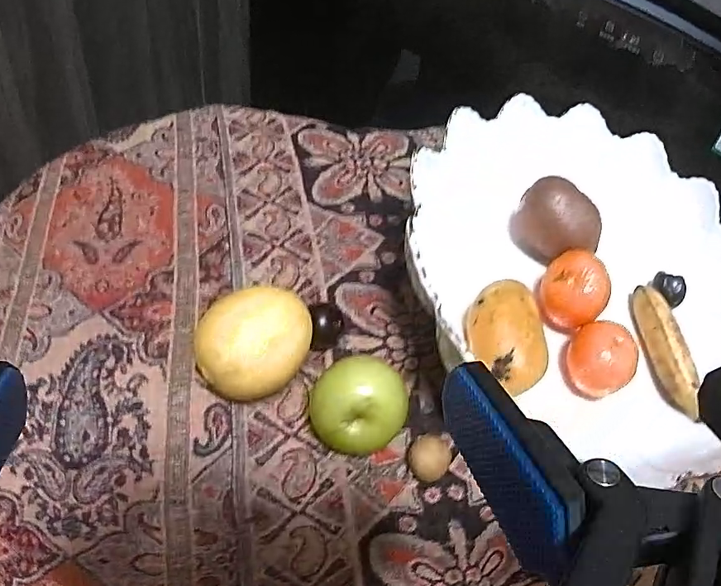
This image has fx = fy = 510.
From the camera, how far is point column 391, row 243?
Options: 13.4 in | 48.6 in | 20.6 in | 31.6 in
13.4 in
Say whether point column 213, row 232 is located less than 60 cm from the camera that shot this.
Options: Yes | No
Yes
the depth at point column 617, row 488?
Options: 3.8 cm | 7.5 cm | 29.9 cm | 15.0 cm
7.5 cm
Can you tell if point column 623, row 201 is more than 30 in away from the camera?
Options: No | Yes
No
